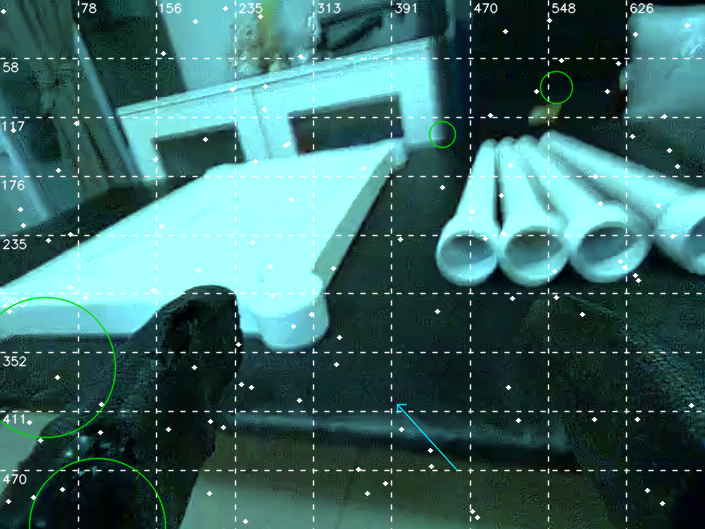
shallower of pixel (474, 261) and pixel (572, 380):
pixel (572, 380)
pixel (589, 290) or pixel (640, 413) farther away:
pixel (589, 290)
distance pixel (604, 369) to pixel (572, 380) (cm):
0.8
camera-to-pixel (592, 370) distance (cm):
7.6
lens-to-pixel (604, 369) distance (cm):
7.4
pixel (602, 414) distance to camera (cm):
7.4
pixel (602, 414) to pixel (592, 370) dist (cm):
0.7
